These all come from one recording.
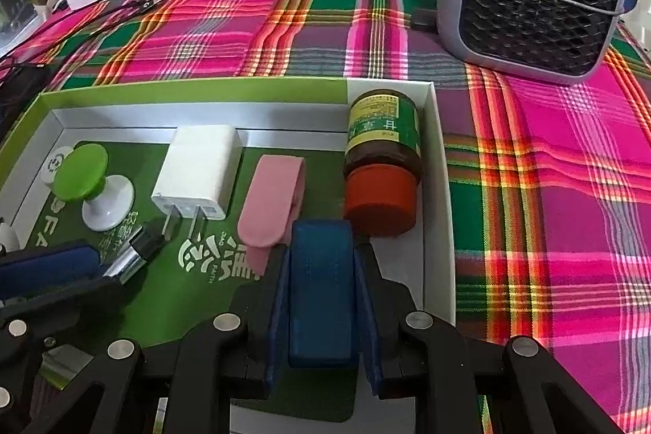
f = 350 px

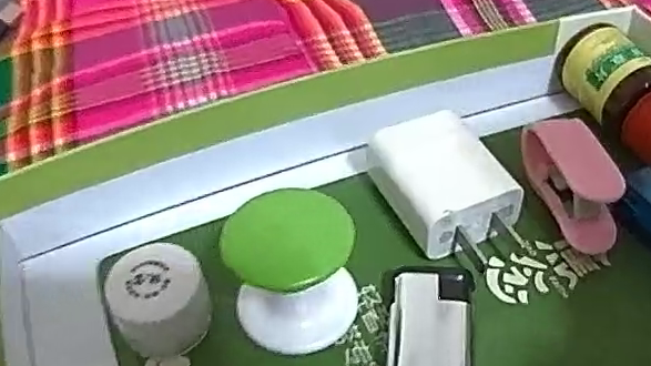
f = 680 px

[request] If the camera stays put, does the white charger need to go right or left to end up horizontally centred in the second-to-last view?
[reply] Right.
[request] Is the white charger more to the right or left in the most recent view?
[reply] Right.
